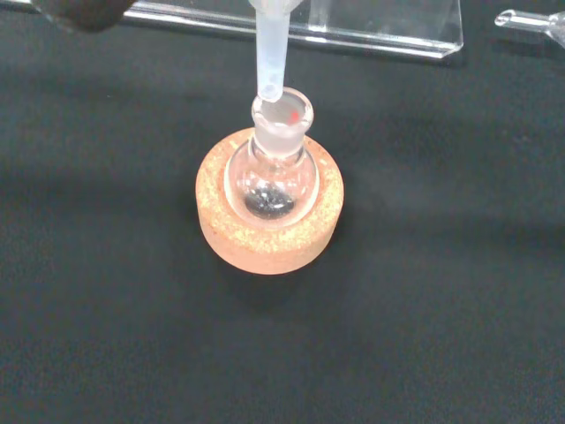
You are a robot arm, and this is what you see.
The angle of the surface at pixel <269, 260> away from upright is 3 degrees.
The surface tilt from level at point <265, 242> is 6 degrees.
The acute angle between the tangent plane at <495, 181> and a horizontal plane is 0 degrees.
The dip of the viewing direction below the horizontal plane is 62 degrees.
